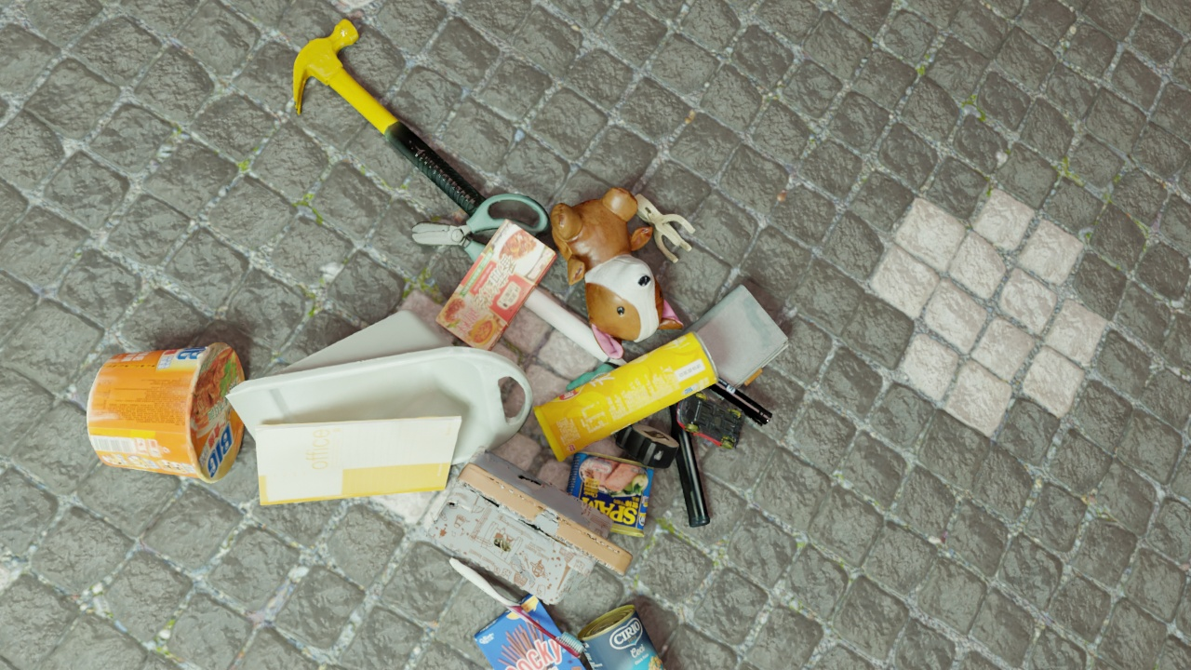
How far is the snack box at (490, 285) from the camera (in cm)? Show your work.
Edges: (534, 235), (460, 339)
True size across the line of sight ≈ 15.4 cm
Apparent size = √((534 − 460)² + (339 − 235)²) = 128 px
Focal length ≈ 850 px
Depth = focal length × true size ÷ apparent size = 850 × 15.4 ÷ 128 = 102.3 cm
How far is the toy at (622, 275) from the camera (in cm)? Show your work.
Edges: (560, 202), (617, 358)
True size across the line of sight ≈ 20.3 cm
Apparent size = √((617 − 560)² + (358 − 202)²) = 166 px
Depth = focal length × true size ÷ apparent size = 850 × 20.3 ÷ 166 = 103.9 cm
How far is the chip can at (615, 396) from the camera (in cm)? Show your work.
Edges: (543, 435), (707, 353)
True size across the line of sight ≈ 21.5 cm
Apparent size = √((707 − 543)² + (435 − 353)²) = 183 px
Depth = focal length × true size ÷ apparent size = 850 × 21.5 ÷ 183 = 99.9 cm
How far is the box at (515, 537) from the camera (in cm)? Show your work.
Edges: (452, 483), (622, 573)
True size across the line of sight ≈ 20.0 cm
Apparent size = √((622 − 452)² + (573 − 483)²) = 192 px
Depth = focal length × true size ÷ apparent size = 850 × 20.0 ÷ 192 = 88.5 cm
